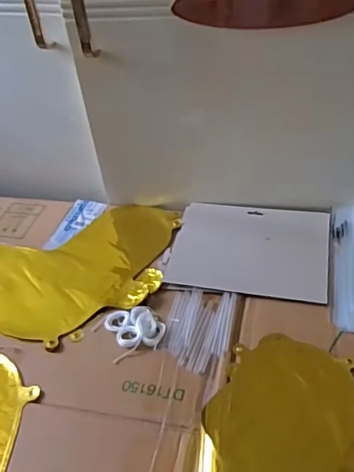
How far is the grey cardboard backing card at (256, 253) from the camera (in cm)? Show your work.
Endpoints: (173, 241), (329, 260)
Physical size ≈ 20.2 cm
Apparent size = √((329 - 173)² + (260 - 241)²) = 157 px
Focal length ≈ 500 px
Depth = focal length · physical size / apparent size = 500 · 20.2 / 157 = 64.3 cm
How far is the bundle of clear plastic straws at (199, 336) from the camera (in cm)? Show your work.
Endpoints: (203, 291), (187, 370)
Physical size ≈ 8.8 cm
Apparent size = √((203 - 187)² + (370 - 291)²) = 81 px
Depth = focal length · physical size / apparent size = 500 · 8.8 / 81 = 54.3 cm
